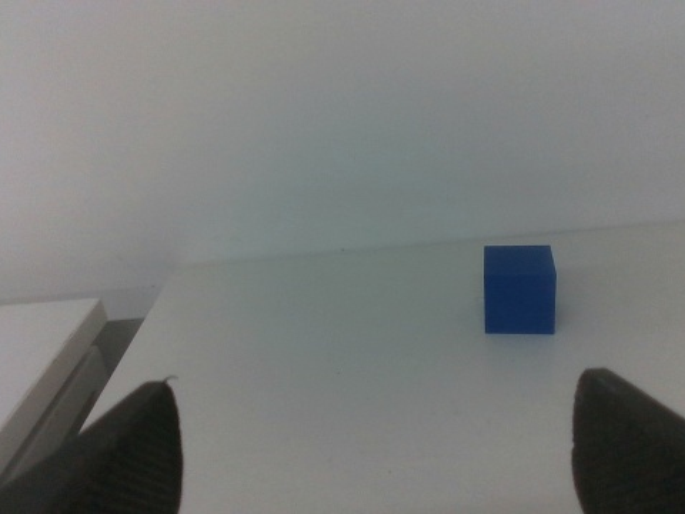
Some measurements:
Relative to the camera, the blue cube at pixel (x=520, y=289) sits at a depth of 0.467m.
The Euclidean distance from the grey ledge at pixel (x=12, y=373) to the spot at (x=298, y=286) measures 0.246m.
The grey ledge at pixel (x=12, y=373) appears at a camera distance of 0.521m.
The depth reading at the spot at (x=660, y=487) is 0.087m.
